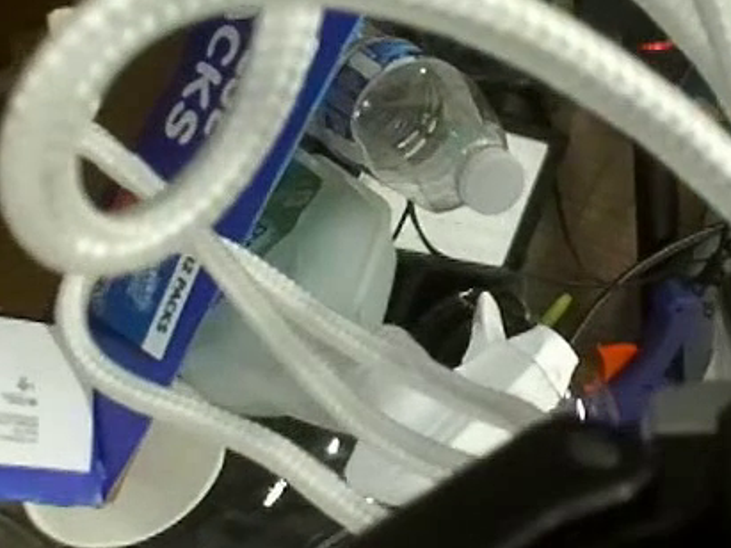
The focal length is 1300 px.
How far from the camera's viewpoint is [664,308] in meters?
0.782

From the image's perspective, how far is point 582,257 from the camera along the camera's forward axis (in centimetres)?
81.8

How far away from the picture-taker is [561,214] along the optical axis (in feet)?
2.608

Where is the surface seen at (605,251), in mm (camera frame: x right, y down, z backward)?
(154, -14, -825)

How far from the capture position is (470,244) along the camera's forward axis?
0.754 meters

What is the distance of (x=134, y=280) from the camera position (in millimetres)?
468

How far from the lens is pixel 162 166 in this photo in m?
0.475

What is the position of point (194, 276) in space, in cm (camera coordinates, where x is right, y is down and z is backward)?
(-5.5, 0.0, -44.5)

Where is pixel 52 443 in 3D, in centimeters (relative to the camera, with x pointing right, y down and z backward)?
(-10.0, 5.5, -45.0)

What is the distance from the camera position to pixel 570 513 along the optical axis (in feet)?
0.365

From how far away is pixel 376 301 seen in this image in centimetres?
60.5

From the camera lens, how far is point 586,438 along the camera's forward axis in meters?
0.120
